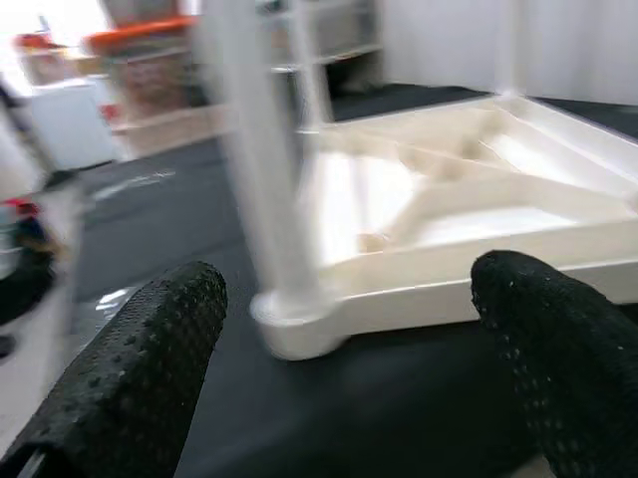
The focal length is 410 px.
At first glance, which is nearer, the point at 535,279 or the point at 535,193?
the point at 535,279

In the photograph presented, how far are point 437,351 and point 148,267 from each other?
325mm

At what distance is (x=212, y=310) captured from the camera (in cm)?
9.1

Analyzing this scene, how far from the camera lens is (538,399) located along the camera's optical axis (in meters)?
0.08

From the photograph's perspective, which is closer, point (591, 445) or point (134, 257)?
point (591, 445)

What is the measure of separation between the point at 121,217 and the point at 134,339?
592mm

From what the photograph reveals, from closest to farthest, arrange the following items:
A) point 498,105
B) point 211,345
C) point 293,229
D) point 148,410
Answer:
point 148,410, point 211,345, point 293,229, point 498,105

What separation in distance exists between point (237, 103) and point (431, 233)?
235 mm

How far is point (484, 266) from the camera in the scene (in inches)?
3.80

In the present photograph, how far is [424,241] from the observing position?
0.36 meters

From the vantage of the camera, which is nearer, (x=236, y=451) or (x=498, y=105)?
(x=236, y=451)

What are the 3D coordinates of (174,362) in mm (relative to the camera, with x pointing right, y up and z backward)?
(-26, -22, -71)

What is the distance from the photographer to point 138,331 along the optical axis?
0.07 m

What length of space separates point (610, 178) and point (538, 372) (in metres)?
0.39

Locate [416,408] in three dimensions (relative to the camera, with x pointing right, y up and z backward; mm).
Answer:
(53, -101, -240)

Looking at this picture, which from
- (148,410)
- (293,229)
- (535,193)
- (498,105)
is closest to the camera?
(148,410)

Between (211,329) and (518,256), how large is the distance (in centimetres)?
7.0

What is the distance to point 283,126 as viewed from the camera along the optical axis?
0.20m

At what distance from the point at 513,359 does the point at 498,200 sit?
1.093ft

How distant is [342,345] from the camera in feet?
0.94

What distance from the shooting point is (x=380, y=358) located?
0.27m

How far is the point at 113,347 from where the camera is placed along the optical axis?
6.4 centimetres

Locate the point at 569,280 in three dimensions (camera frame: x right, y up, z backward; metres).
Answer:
(0.047, -0.008, -0.078)
